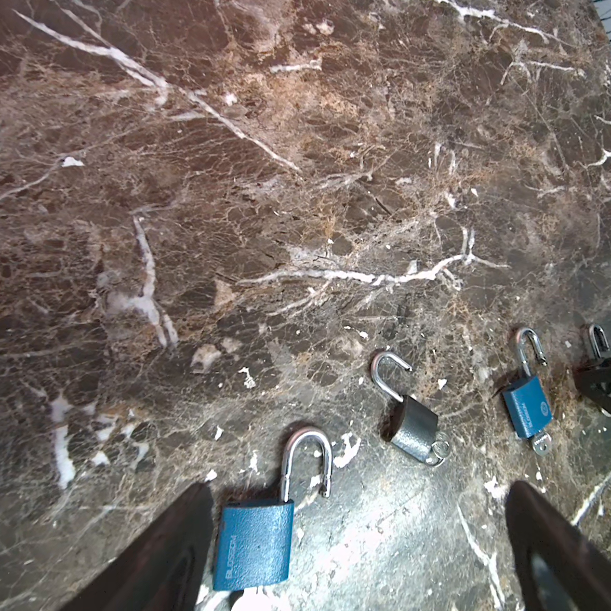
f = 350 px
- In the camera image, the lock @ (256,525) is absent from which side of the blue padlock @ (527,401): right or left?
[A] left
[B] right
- B
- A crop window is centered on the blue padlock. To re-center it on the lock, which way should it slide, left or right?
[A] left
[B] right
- A
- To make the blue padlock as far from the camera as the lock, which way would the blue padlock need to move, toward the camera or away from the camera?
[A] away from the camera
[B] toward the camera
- B
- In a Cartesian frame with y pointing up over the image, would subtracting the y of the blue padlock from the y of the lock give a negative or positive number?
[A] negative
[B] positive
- A
